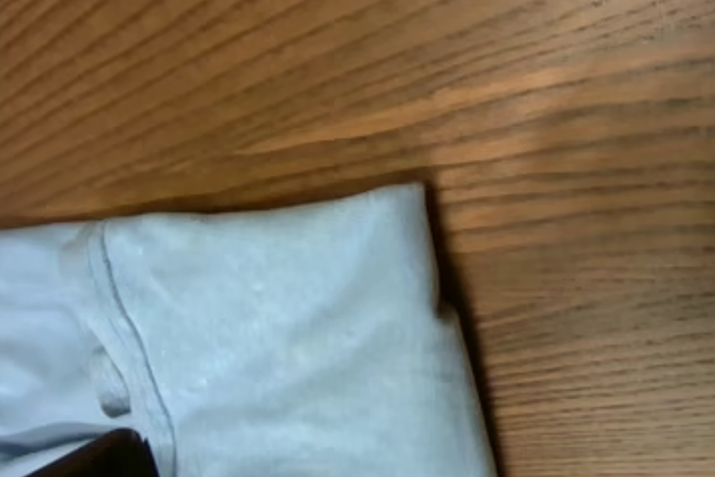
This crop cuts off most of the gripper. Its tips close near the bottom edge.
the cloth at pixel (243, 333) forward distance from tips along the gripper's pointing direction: 0.13m
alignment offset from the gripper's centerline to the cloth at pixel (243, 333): 0.08m left / 0.07m down
